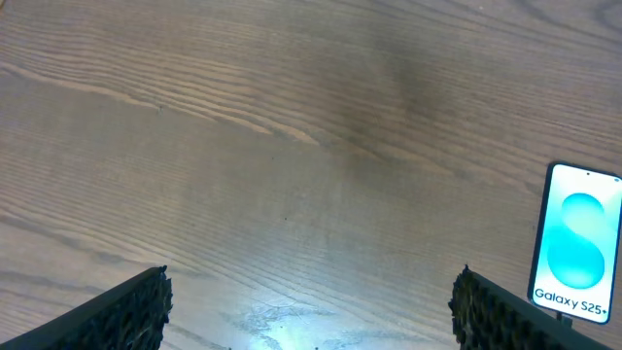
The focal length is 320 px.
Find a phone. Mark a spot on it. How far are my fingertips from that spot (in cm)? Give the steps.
Where the fingertips would meet: at (310, 287), depth ≈ 9.5 cm
Phone: at (575, 252), depth ≈ 33.0 cm
Ahead = object depth - fingertip depth = 33.0 - 9.5 = 23.5 cm
Right of the fingertips ≈ 27.9 cm
Down from the fingertips ≈ 4.8 cm
Straight-line distance = √(ahead² + right² + down²) = √(23.5² + 27.9² + 4.8²) = 36.8 cm
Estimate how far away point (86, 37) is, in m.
0.444
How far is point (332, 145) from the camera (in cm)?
38.3
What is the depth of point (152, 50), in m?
0.431
